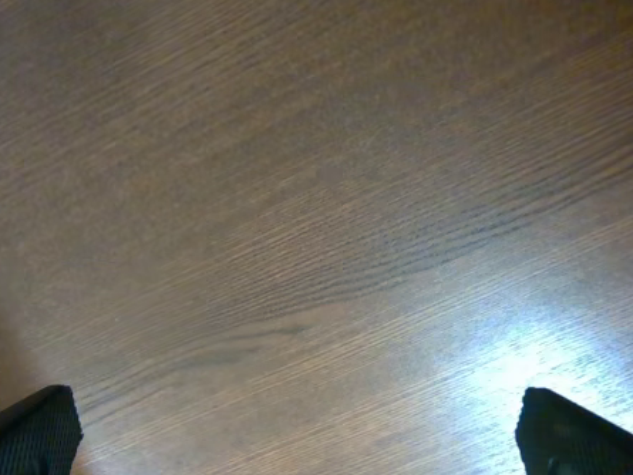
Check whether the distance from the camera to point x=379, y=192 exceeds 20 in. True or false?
false
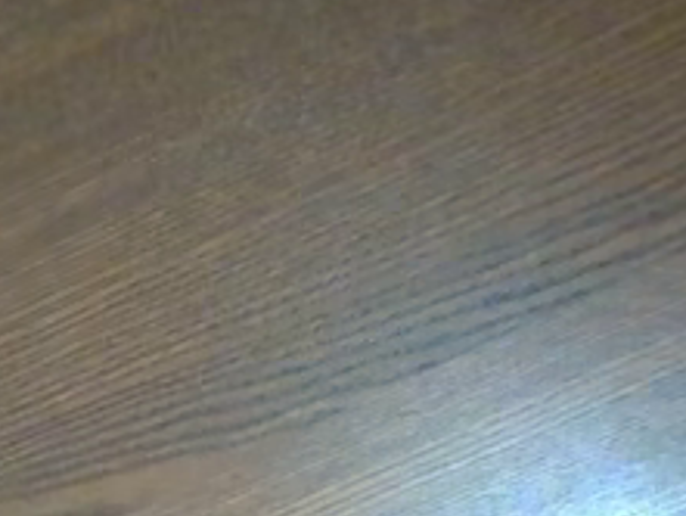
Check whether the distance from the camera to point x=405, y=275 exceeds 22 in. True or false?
false
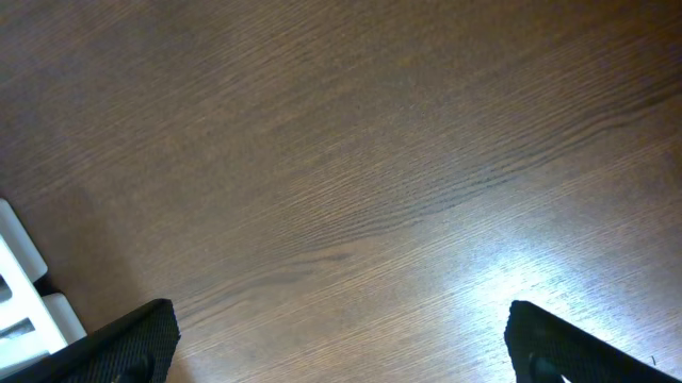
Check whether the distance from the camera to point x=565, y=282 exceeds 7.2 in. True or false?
true
